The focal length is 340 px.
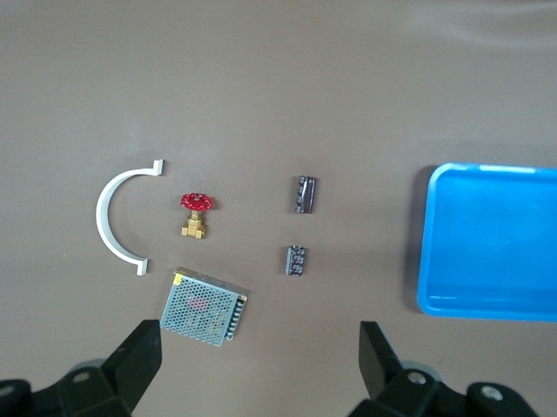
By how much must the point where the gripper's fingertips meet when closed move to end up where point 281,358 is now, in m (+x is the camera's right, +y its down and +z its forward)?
(0.011, 0.205, 0.450)

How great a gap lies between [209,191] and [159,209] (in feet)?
0.303

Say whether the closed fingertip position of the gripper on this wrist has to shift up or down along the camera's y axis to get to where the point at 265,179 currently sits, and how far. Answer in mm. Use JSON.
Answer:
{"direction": "up", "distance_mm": 119}

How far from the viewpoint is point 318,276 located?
0.601 m

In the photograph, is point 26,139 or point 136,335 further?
point 26,139

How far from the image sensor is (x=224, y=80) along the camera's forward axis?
56.6cm

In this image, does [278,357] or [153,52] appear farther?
[278,357]

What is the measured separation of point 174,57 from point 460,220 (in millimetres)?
568

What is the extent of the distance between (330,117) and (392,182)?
0.156 metres

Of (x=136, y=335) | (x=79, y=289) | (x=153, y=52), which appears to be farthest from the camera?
(x=79, y=289)

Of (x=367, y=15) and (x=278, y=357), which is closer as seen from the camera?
(x=367, y=15)

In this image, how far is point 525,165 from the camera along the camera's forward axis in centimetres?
58.9

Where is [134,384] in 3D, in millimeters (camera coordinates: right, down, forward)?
(-55, 64, 125)

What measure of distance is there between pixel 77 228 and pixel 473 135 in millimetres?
710

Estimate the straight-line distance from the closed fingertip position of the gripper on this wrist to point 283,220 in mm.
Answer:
429

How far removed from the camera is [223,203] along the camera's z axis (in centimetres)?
58.6

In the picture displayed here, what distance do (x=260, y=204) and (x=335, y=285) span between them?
197 millimetres

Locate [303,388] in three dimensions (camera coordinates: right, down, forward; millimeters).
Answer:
(41, 327, 620)

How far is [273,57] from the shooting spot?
0.564 metres

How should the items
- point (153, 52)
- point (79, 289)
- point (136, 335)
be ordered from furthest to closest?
point (79, 289) > point (153, 52) > point (136, 335)

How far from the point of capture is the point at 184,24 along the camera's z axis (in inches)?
21.91

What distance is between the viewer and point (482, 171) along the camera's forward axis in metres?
0.559

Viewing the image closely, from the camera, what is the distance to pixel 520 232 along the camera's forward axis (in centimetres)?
59.8

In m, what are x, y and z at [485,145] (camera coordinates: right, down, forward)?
(0.356, -0.117, 0.584)

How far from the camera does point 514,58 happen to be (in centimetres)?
57.2

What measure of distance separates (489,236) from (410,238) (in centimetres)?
14.3

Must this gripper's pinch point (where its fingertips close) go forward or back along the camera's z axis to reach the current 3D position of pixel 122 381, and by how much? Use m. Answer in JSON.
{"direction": "back", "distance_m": 0.048}
